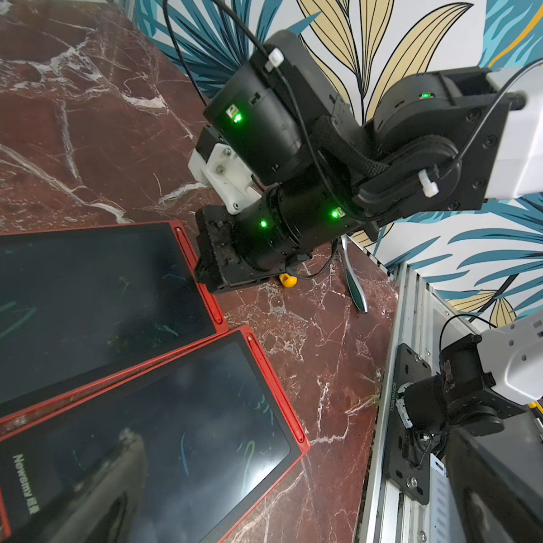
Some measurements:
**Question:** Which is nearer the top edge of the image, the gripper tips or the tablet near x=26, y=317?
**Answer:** the tablet near x=26, y=317

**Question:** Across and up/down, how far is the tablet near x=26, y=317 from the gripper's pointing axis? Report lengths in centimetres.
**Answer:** 21.4 cm to the left, 5.3 cm down

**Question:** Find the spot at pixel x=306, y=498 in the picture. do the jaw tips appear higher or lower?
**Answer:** higher

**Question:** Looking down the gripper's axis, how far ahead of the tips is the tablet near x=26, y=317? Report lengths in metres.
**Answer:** ~0.137 m

